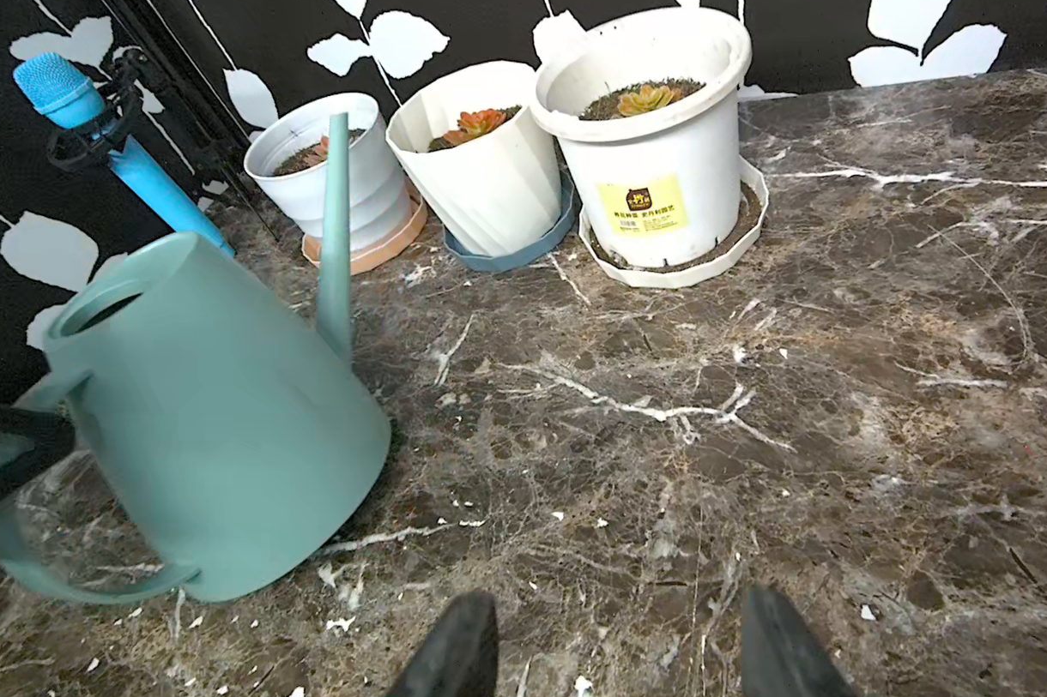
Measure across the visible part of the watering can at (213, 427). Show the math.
Real span ≈ 18.8 cm
Edge pixels: (122, 262), (291, 568)
Span in the image = √((291 - 122)² + (568 - 262)²) = 350 px
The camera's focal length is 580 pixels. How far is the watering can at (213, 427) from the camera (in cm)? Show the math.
Distance from the camera = focal length × real span / span in the image = 580 × 18.8 / 350 = 31.2 cm
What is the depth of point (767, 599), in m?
0.086
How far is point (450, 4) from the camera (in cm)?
66.2
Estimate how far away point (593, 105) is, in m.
0.503
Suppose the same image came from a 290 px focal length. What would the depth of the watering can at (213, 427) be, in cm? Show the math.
Distance from the camera = focal length × real span / span in the image = 290 × 18.8 / 350 = 15.6 cm
